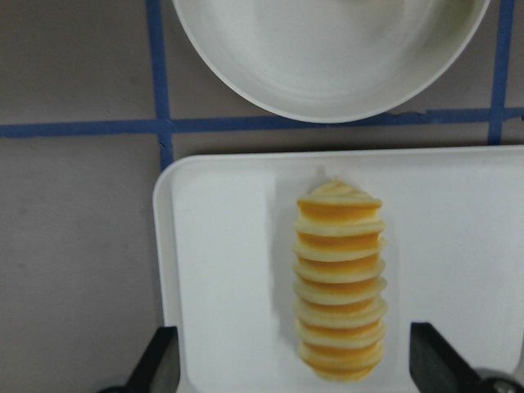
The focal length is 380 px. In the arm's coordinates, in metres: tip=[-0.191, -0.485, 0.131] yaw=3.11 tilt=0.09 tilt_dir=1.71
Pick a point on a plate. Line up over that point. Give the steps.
Plate: pixel (309, 60)
Spot straight below the gripper: (276, 237)
Offset right in the image ~ 0.024 m
Offset up in the image ~ 0.127 m
Image right, in the arm's axes = (cos(yaw), sin(yaw)) = (cos(3.11), sin(3.11)) = (-1.000, 0.032)
Image up, in the arm's axes = (-sin(yaw), cos(yaw)) = (-0.032, -1.000)
Move = offset right * image right + offset up * image up = 0.024 * (-1.000, 0.032) + 0.127 * (-0.032, -1.000) = (-0.028, -0.126) m
Target = tip + move = (-0.191, -0.485) + (-0.028, -0.126) = (-0.219, -0.611) m
Length of the move = sqrt((-0.028)**2 + (-0.126)**2) = 0.129 m
Lined up to begin with (within 0.02 m)? 0.129 >= 0.02, so no
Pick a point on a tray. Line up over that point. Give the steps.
Tray: pixel (452, 210)
Spot straight below the gripper: (276, 237)
Offset right in the image ~ 0.133 m
Offset up in the image ~ 0.018 m
Image right, in the arm's axes = (cos(yaw), sin(yaw)) = (cos(3.11), sin(3.11)) = (-1.000, 0.032)
Image up, in the arm's axes = (-sin(yaw), cos(yaw)) = (-0.032, -1.000)
Move = offset right * image right + offset up * image up = 0.133 * (-1.000, 0.032) + 0.018 * (-0.032, -1.000) = (-0.134, -0.014) m
Target = tip + move = (-0.191, -0.485) + (-0.134, -0.014) = (-0.325, -0.499) m
Length of the move = sqrt((-0.134)**2 + (-0.014)**2) = 0.135 m
Lined up to begin with (within 0.02 m)? 0.135 >= 0.02, so no
